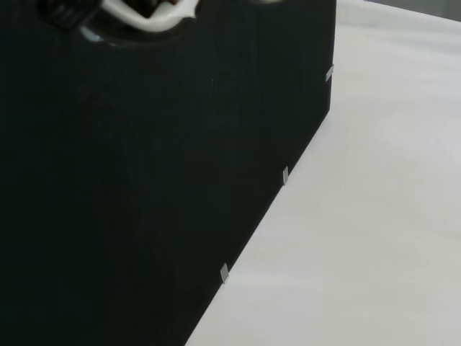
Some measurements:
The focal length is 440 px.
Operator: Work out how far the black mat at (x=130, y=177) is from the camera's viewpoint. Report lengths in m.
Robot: 0.476 m
